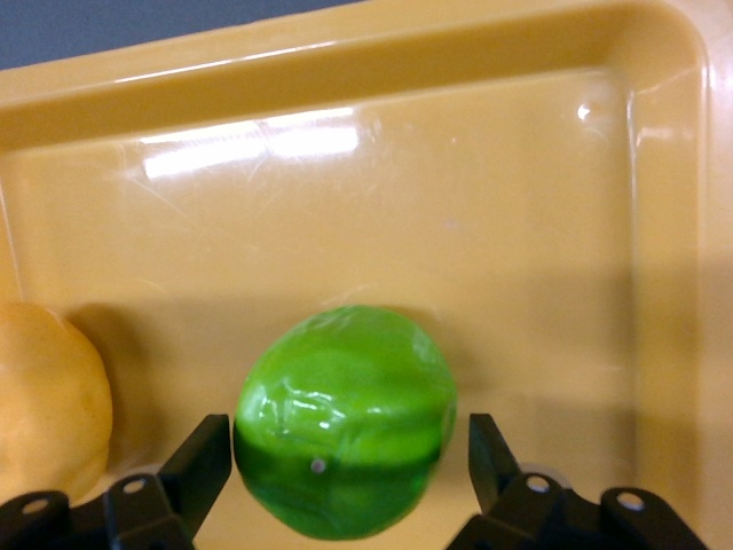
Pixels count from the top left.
Calculate the distance from pixel (x=263, y=199) to the apple at (x=343, y=401). Roughly is fine. 10 cm.
What's the distance between pixel (x=428, y=30) and the potato at (x=45, y=401)? Roughly is fine. 19 cm.
What distance separates the potato at (x=45, y=401) from the camera? Roughly is fine. 16 cm.
Please report the distance between the lens and pixel (x=515, y=212). Roughly is fine. 17 cm.
Between pixel (x=515, y=212) and pixel (x=569, y=258), how far is it? Roughly is fine. 3 cm.
